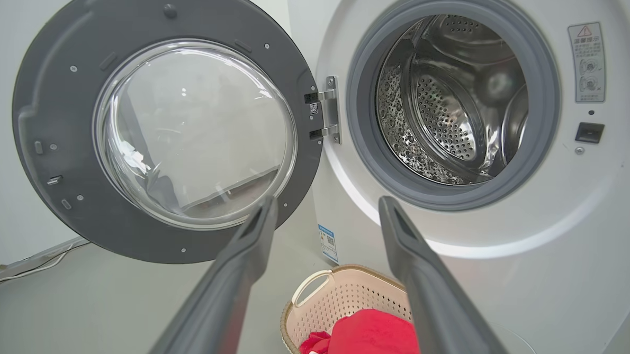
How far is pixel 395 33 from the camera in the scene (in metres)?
0.407

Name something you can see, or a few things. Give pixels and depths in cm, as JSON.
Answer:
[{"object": "hinge", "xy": [325, 112], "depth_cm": 52.8}]

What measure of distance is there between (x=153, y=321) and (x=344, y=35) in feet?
2.602

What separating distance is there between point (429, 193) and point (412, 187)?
1.46 inches

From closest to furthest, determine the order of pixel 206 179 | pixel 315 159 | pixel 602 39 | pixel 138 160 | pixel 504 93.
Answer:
pixel 602 39 → pixel 138 160 → pixel 206 179 → pixel 315 159 → pixel 504 93

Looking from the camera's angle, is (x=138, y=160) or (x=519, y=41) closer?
(x=519, y=41)

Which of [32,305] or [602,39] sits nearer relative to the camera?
[602,39]

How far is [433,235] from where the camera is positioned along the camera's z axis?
0.445 meters

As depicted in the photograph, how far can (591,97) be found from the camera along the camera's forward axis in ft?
0.838

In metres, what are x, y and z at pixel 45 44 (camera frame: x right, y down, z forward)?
(-0.298, -0.147, 0.288)

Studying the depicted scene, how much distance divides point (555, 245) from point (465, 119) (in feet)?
1.500

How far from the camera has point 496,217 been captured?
1.179ft

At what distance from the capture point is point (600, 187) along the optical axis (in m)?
0.261

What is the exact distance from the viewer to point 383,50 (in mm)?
452

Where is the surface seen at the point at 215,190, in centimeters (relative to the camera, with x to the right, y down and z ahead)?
(-15.5, 2.1, 40.5)

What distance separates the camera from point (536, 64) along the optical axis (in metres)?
0.277

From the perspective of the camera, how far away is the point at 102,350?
57.6 cm

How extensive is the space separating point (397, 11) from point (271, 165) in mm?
285
